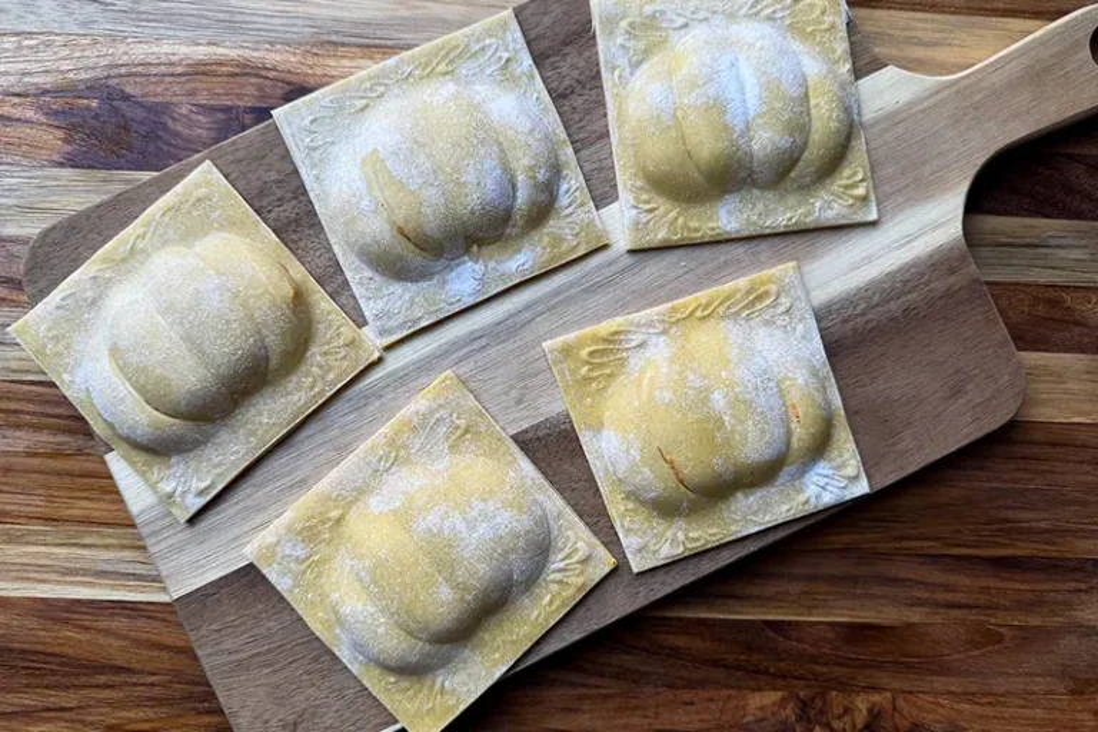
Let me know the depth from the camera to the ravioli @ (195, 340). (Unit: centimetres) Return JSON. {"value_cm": 27.0}
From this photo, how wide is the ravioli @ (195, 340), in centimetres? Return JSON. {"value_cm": 7.8}
